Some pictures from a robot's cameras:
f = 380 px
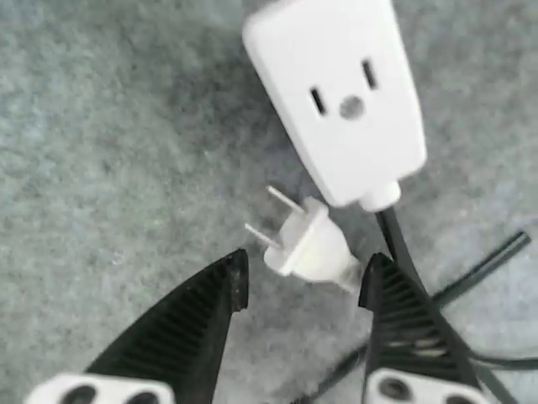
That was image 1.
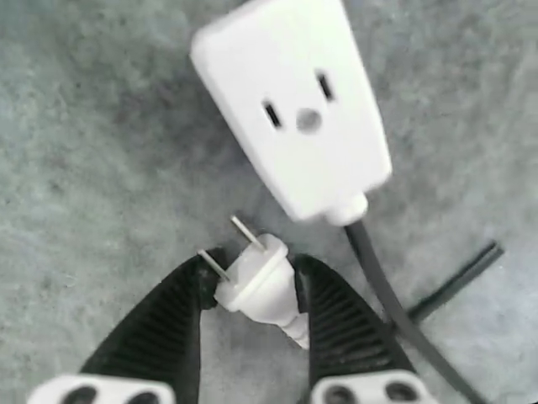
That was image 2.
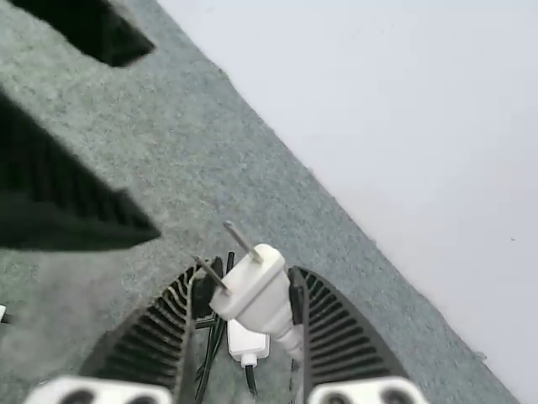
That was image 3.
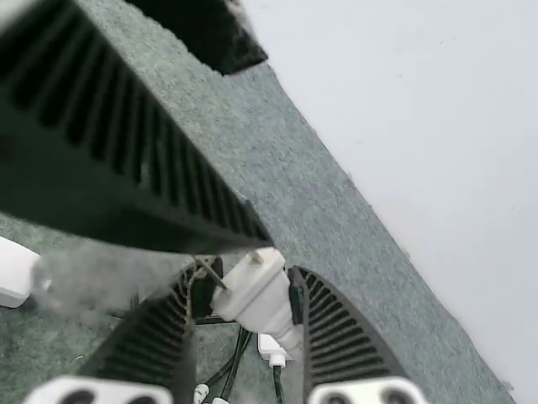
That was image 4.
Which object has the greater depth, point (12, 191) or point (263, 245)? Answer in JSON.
{"value": "point (263, 245)"}

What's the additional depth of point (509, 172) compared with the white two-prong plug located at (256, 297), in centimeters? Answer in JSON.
{"value_cm": 28.9}

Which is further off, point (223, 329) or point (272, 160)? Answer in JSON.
{"value": "point (272, 160)"}

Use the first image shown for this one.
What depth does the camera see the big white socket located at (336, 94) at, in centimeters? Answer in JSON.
{"value_cm": 8.2}

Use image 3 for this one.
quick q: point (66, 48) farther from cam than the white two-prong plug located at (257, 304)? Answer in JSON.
{"value": true}

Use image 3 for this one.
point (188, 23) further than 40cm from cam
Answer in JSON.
{"value": true}

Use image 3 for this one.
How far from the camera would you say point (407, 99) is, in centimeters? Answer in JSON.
{"value_cm": 41.5}

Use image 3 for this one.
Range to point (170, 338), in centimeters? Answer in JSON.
{"value_cm": 8.7}

